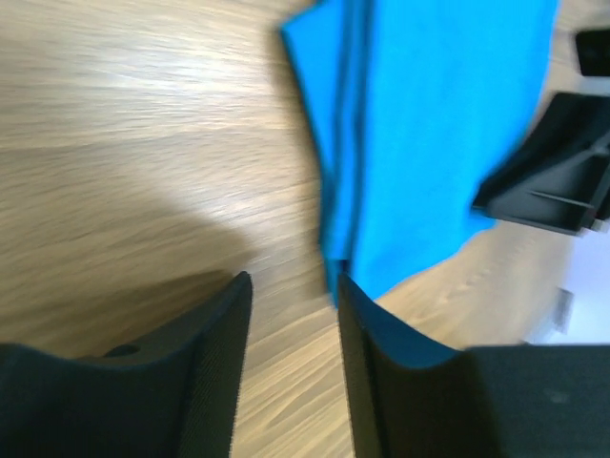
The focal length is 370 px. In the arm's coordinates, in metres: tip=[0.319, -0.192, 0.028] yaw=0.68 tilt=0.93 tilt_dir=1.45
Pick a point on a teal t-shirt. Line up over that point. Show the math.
Teal t-shirt: at (429, 125)
Going straight down, the gripper lands at: (263, 262)
Offset right in the picture ≈ 0.114 m
Offset up in the picture ≈ 0.055 m
Picture right, in the arm's axes = (cos(yaw), sin(yaw)) = (cos(0.68), sin(0.68)) = (0.778, 0.629)
Picture up, in the arm's axes = (-sin(yaw), cos(yaw)) = (-0.629, 0.778)
Move = offset right × picture right + offset up × picture up = 0.114 × (0.778, 0.629) + 0.055 × (-0.629, 0.778) = (0.054, 0.114) m
Goal = tip + move = (0.319, -0.192) + (0.054, 0.114) = (0.373, -0.078) m
Length of the move = √(0.054² + 0.114²) = 0.126 m
Lined up before the move (within 0.02 m)? 0.126 ≥ 0.02, so no
